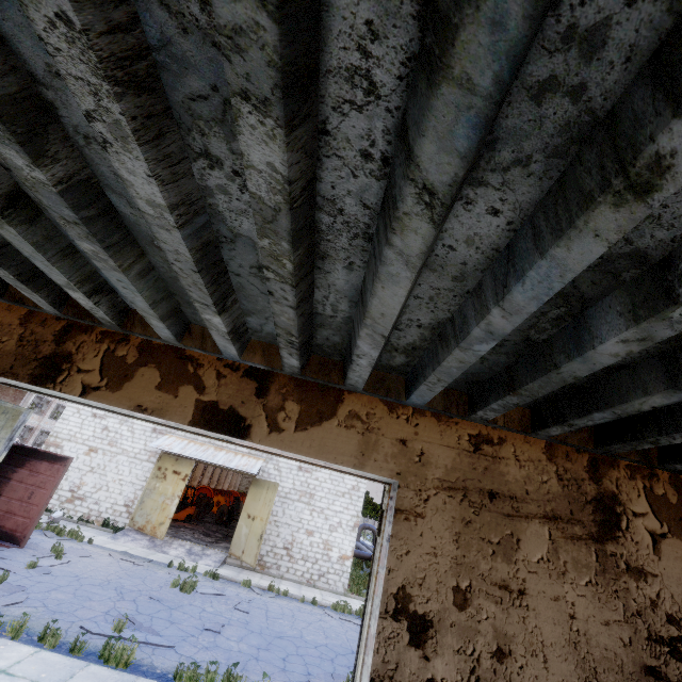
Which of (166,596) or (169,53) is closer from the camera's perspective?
(169,53)

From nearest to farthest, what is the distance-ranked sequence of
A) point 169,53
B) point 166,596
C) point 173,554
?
1. point 169,53
2. point 166,596
3. point 173,554

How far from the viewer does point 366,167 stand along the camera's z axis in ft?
3.96

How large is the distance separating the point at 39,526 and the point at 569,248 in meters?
21.2

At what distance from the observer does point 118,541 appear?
16281mm

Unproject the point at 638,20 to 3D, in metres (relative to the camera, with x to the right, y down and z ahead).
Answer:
(0.65, -0.70, 0.74)

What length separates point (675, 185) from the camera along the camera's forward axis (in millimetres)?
866

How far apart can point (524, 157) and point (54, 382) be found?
3433mm

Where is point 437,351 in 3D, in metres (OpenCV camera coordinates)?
(0.60, 0.06, 2.11)

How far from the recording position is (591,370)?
173 centimetres

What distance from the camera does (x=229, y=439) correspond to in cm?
283

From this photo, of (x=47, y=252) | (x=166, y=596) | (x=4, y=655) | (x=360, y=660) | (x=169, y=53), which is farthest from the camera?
(x=166, y=596)

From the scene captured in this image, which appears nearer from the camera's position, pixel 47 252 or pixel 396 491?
pixel 47 252

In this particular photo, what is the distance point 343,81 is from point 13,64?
114 centimetres

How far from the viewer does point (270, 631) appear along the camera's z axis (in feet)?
34.3

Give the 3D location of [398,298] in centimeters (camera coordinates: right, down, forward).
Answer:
(26, -19, 157)

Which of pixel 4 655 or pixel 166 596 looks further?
pixel 166 596

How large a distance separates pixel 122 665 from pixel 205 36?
10.1m

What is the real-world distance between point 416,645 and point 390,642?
168mm

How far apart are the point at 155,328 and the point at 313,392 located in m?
1.36

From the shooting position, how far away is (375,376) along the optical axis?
111 inches

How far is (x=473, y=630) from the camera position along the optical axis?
2271 millimetres

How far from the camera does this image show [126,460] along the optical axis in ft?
64.2
